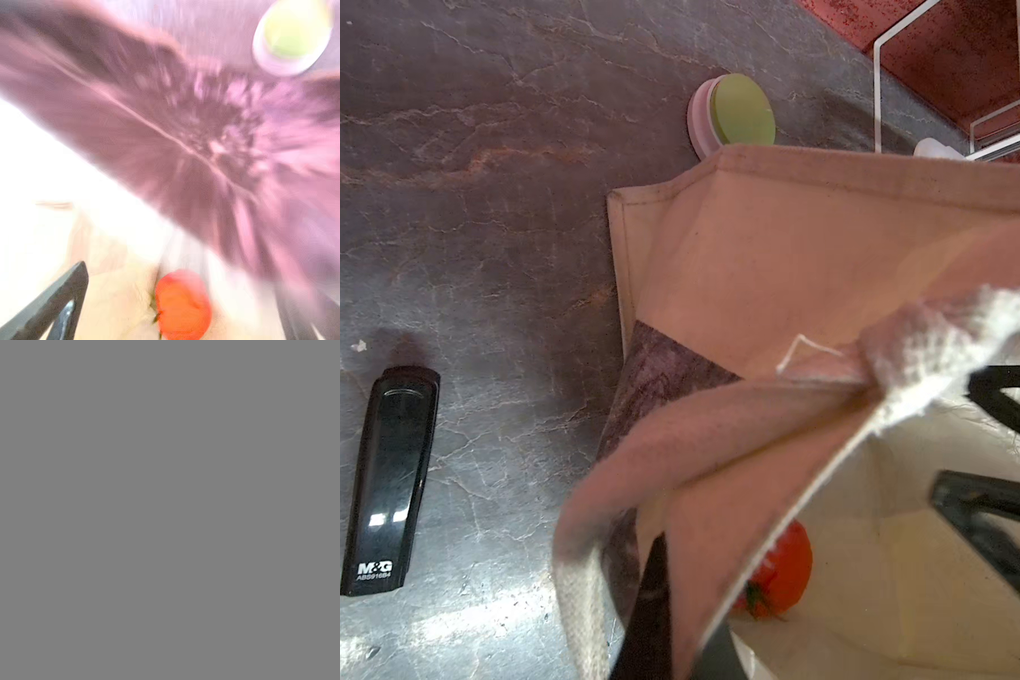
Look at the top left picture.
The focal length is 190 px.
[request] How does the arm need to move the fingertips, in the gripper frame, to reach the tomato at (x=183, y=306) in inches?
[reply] right 0.3 / down 5.2 / forward 2.3
